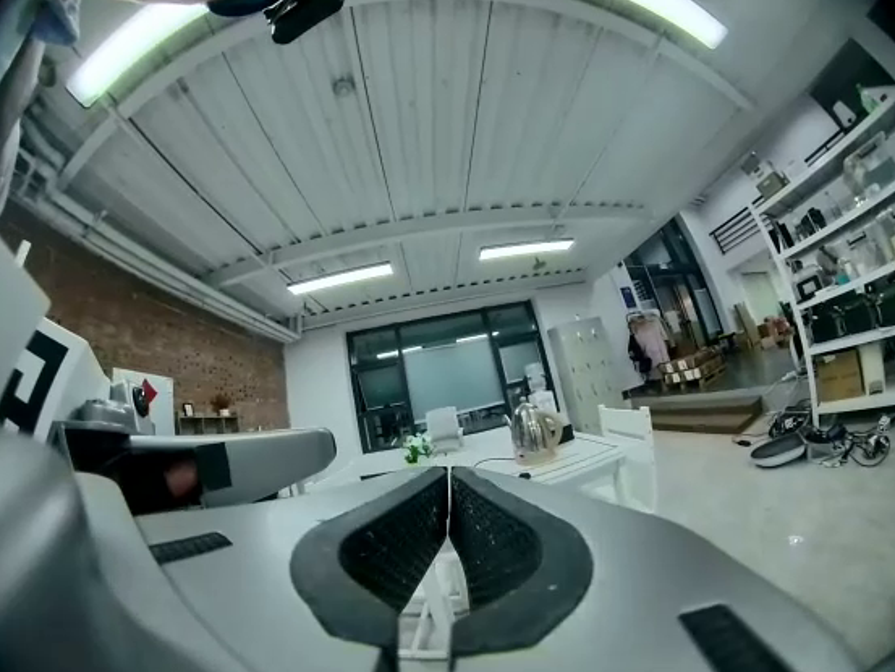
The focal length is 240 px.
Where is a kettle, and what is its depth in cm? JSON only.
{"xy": [534, 429], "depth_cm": 80.3}
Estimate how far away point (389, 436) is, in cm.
401.1
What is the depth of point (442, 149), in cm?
159.1
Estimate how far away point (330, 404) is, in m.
3.786
